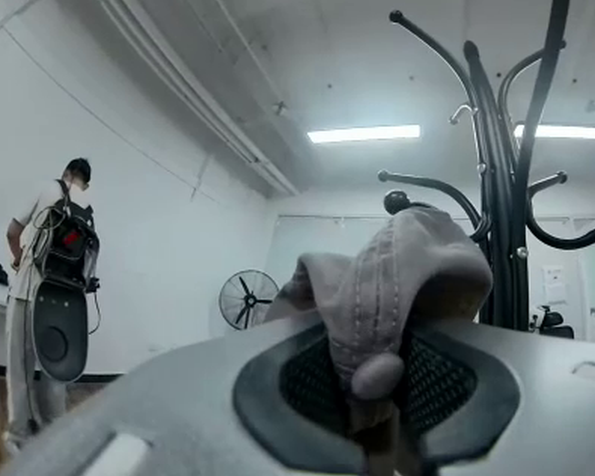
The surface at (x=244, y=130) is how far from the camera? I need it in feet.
approximately 9.6 ft
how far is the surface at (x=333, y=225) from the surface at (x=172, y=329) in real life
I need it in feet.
approximately 8.0 ft
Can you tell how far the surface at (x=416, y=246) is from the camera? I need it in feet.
approximately 0.3 ft
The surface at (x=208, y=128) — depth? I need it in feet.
approximately 9.1 ft
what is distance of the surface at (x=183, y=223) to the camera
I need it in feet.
approximately 8.8 ft
